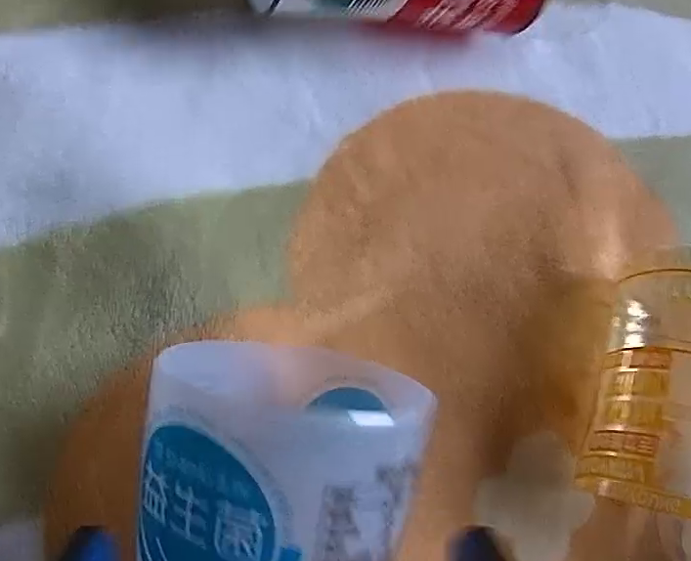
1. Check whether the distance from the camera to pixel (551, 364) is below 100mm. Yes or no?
No
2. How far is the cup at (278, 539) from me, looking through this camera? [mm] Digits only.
93
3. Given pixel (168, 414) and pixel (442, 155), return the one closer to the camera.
pixel (168, 414)
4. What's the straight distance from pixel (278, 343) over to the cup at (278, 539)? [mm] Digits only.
81
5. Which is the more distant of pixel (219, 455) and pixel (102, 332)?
pixel (102, 332)
